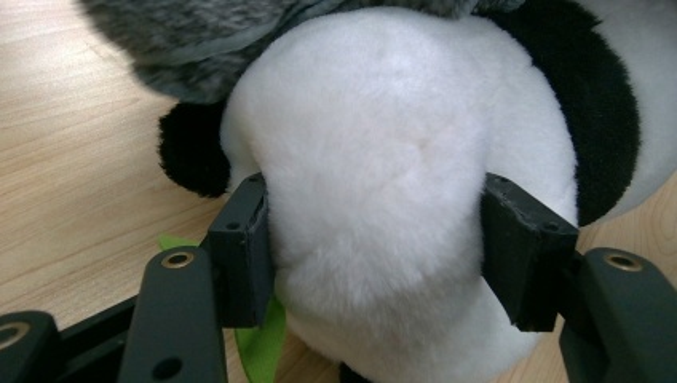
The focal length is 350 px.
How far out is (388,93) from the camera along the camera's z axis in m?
0.097

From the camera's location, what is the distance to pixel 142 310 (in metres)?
0.055

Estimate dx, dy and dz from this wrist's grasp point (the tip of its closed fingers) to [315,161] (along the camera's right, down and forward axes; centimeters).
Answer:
(-1.6, -1.0, -1.3)

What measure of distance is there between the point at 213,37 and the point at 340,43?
3.8 centimetres

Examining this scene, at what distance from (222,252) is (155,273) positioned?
0.042 feet

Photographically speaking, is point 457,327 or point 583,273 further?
point 457,327

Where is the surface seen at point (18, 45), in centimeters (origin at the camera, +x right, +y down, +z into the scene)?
(-17.2, -7.9, 18.5)

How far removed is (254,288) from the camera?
0.075 metres

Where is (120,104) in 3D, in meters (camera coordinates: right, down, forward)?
(-0.115, -0.046, 0.182)

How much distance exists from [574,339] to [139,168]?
175 millimetres

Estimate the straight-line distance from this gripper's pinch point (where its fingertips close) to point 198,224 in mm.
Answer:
86

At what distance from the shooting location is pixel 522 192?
0.081 metres

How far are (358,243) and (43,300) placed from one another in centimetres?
11.7

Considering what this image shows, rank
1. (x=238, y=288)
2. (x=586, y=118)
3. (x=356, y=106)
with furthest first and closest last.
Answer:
(x=586, y=118) > (x=356, y=106) > (x=238, y=288)

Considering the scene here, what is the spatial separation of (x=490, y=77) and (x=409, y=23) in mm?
31

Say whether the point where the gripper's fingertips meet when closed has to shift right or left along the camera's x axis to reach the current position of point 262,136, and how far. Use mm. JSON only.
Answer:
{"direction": "left", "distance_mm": 33}

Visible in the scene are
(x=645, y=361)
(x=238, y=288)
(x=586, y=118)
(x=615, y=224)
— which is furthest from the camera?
(x=615, y=224)

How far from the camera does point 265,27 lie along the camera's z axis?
0.354ft

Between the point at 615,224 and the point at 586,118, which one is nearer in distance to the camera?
the point at 586,118

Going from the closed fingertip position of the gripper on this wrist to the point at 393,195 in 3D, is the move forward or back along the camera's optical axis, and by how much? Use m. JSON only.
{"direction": "back", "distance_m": 0.021}

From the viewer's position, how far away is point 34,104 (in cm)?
16.7

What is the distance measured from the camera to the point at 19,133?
6.14 inches

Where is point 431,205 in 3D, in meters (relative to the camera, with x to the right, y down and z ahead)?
(0.024, 0.003, 0.088)

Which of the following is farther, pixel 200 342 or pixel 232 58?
pixel 232 58

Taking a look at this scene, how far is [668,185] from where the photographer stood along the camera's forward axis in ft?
1.013

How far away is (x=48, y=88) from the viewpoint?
17.5 cm
